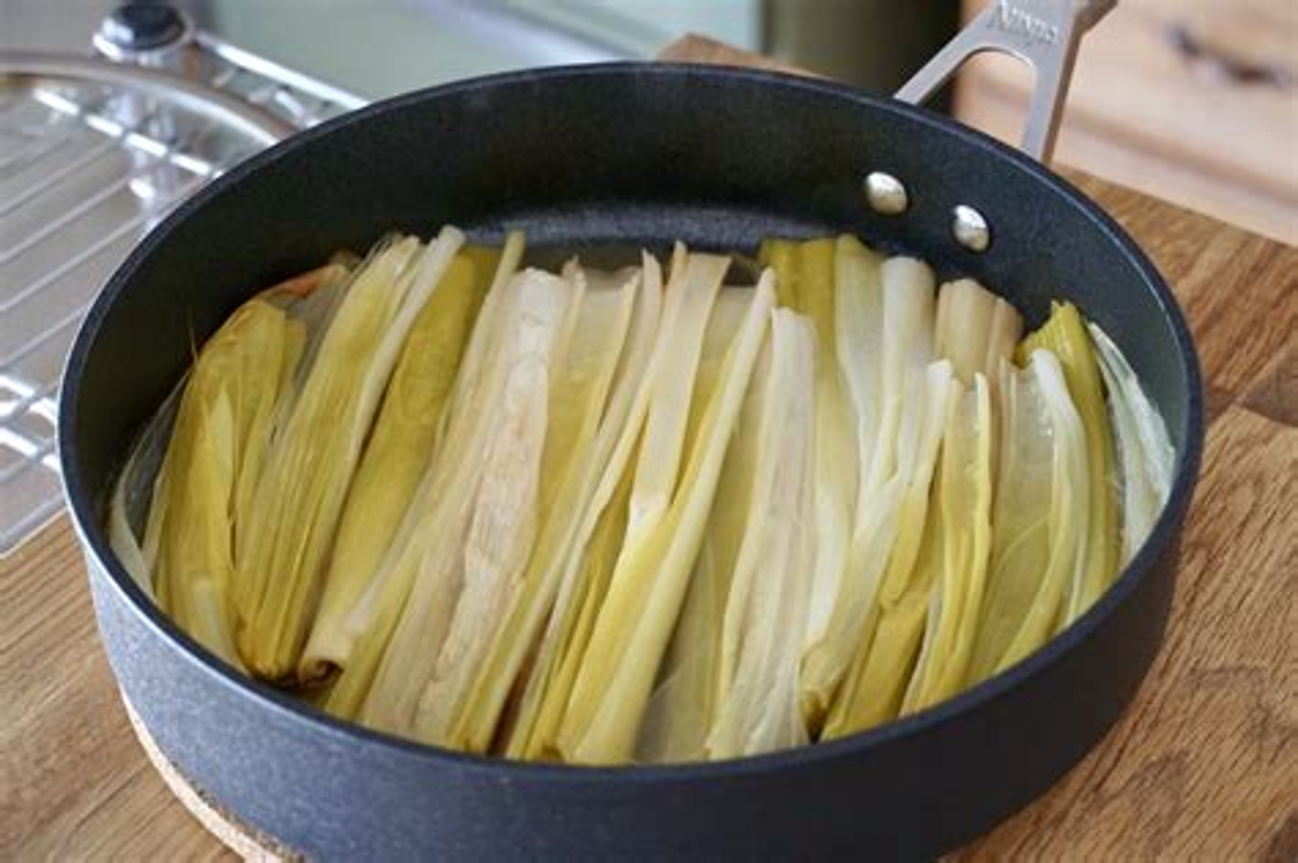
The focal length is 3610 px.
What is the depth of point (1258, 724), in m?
0.959
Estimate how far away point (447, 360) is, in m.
1.022
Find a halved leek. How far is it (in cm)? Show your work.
Location: (658, 576)
Endpoints: (581, 757), (768, 275)
Size in the image = sqrt((768 - 581)^2 + (757 - 275)^2) = 517 px
Actual size ≈ 13.4 cm
Distance from the camera = focal length * actual size / size in the image = 3610 * 13.4 / 517 = 93.6 cm
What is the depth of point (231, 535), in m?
0.960
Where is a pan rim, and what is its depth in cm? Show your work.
Location: (633, 771)
Endpoints: (67, 467), (1200, 442)
Size in the image = sqrt((1200 - 67)^2 + (467 - 442)^2) = 1133 px
Actual size ≈ 27.1 cm
Distance from the camera = focal length * actual size / size in the image = 3610 * 27.1 / 1133 = 86.3 cm
